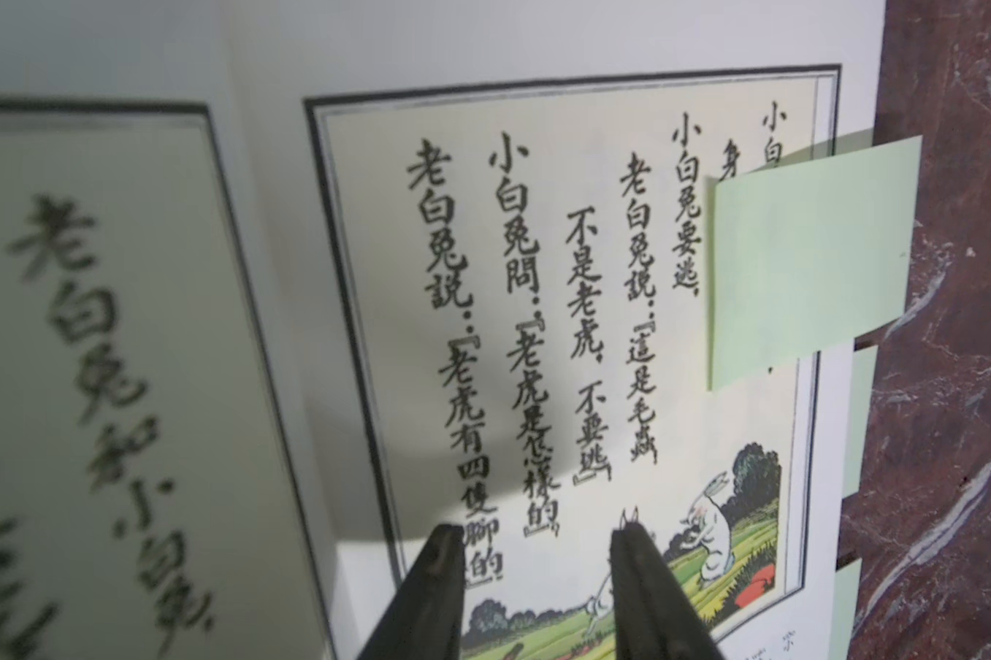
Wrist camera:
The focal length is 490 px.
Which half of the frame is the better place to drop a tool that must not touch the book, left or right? Right
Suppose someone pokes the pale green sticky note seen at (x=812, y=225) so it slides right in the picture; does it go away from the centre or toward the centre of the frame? Away from the centre
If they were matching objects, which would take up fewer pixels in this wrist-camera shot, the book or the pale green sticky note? The pale green sticky note
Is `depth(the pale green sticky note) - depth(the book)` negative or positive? Positive
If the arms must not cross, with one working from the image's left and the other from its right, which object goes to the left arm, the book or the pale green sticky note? The book
